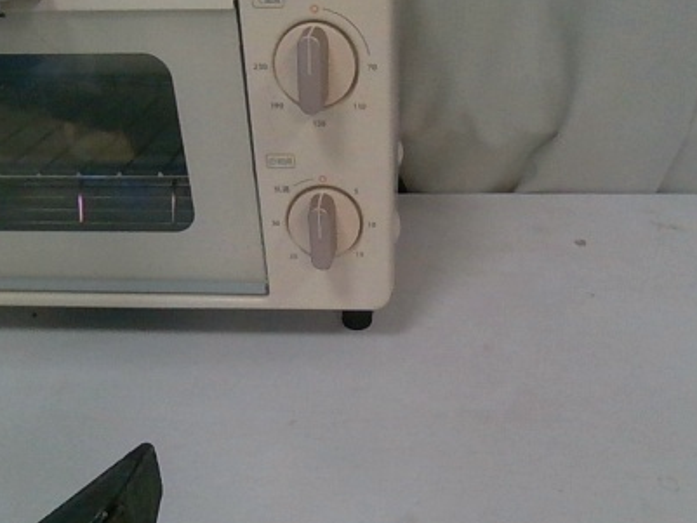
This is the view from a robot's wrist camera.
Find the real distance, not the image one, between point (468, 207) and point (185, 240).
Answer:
265 millimetres
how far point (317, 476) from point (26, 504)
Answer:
122 millimetres
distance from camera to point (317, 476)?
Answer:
299 millimetres
